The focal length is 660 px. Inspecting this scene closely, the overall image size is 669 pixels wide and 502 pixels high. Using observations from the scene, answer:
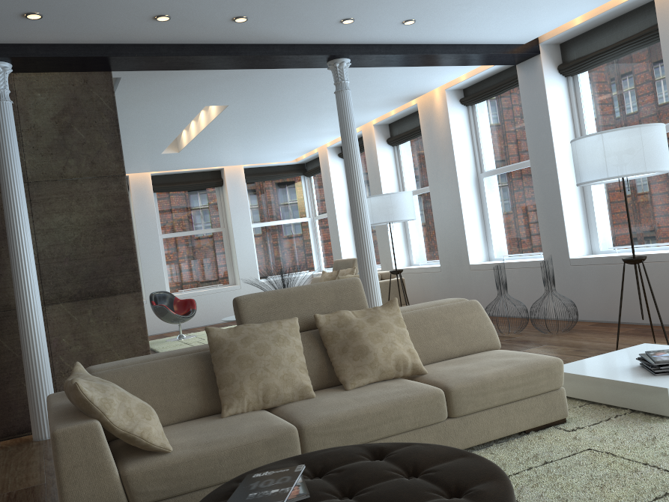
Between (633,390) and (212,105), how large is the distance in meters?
5.72

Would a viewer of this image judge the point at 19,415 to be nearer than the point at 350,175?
Yes

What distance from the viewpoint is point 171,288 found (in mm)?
12810

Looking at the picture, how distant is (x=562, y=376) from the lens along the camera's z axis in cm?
361

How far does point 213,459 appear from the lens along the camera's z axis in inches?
110

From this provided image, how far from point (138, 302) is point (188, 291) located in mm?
7367

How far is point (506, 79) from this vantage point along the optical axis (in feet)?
26.3

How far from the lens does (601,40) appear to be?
22.0 feet

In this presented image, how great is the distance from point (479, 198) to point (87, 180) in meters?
5.21

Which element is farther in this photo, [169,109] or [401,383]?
[169,109]

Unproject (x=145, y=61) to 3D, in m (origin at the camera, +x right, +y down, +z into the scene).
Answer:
(-1.57, -1.58, 5.50)

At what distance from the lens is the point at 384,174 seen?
10.6 m

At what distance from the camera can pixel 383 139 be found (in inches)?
420

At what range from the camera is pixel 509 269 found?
8045 mm

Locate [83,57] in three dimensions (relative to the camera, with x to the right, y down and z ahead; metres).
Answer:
(-1.97, -1.52, 5.20)

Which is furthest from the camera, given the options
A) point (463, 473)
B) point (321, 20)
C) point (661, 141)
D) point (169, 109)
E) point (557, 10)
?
point (169, 109)

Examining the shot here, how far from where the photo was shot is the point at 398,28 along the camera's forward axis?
592 cm

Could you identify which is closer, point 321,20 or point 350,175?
point 321,20

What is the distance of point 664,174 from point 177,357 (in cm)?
506

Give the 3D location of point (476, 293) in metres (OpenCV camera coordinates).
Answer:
(1.85, 0.55, 8.70)

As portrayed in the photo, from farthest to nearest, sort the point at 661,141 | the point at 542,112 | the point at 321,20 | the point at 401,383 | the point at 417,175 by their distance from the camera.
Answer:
the point at 417,175, the point at 542,112, the point at 321,20, the point at 661,141, the point at 401,383

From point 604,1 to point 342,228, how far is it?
6.99 meters

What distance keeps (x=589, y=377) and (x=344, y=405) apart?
1616mm
